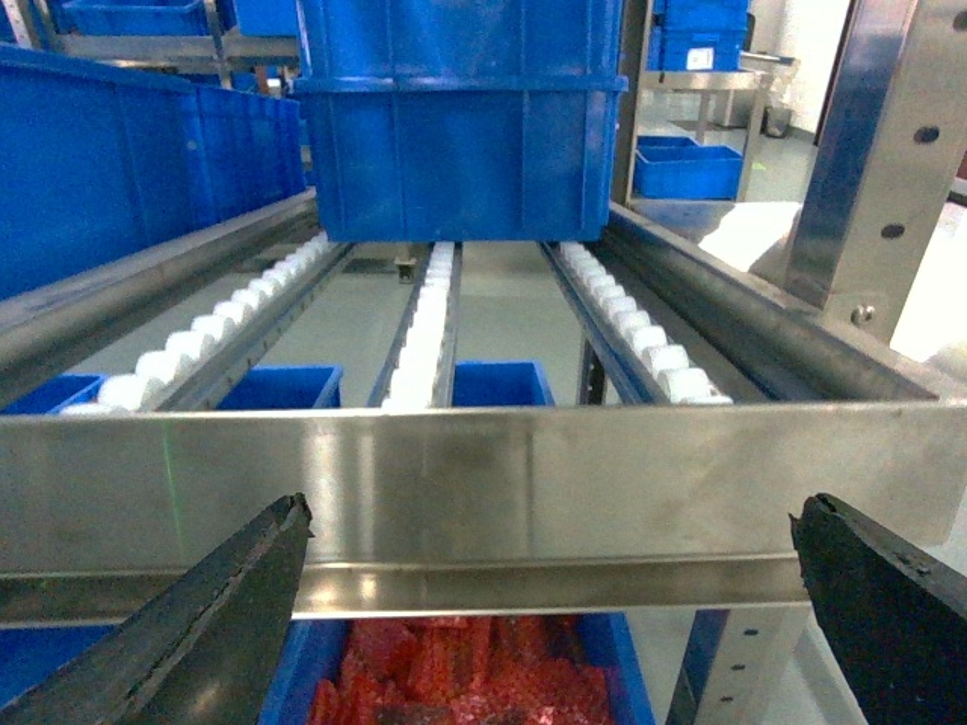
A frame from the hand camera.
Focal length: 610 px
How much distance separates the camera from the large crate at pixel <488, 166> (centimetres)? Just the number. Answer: 64.9
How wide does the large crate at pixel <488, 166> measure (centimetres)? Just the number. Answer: 16.3
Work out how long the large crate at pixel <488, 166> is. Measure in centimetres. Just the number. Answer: 32.1
